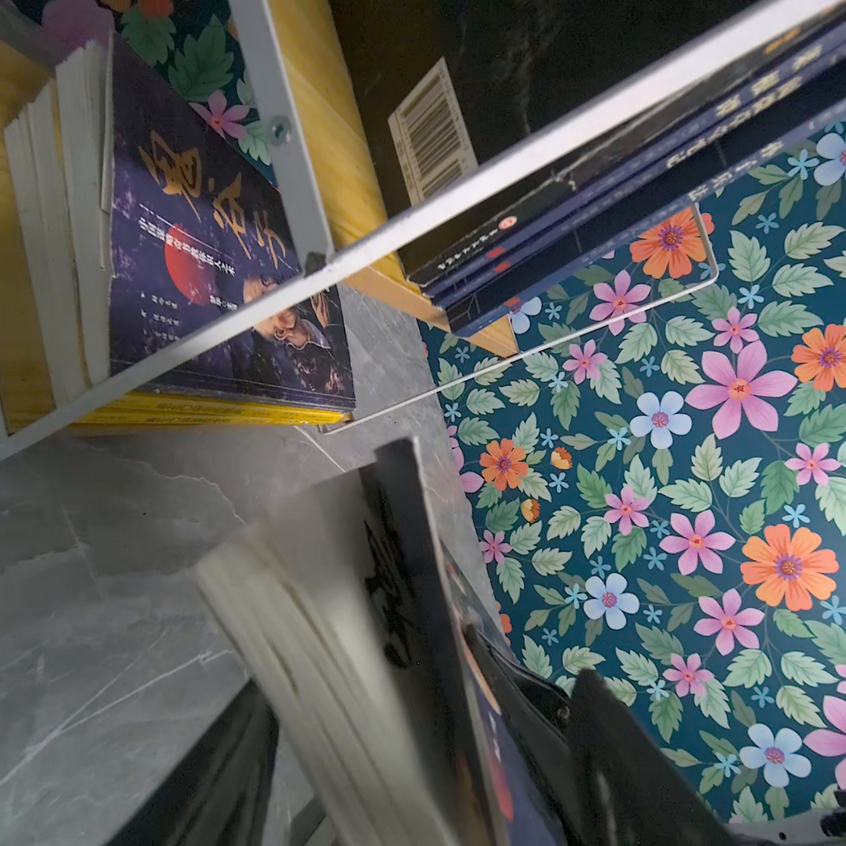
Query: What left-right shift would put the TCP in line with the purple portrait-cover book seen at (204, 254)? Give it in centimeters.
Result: The lateral offset of the purple portrait-cover book seen at (204, 254) from the gripper fingertips is 12.2 centimetres to the left.
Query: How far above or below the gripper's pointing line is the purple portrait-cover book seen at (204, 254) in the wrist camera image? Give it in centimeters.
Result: In the end effector's frame, the purple portrait-cover book seen at (204, 254)'s up/down displacement from the approach line is 5.1 centimetres up.
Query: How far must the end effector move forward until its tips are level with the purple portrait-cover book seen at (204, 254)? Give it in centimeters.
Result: Along the gripper's pointing direction, the purple portrait-cover book seen at (204, 254) lies ahead of the fingertips by 21.8 centimetres.
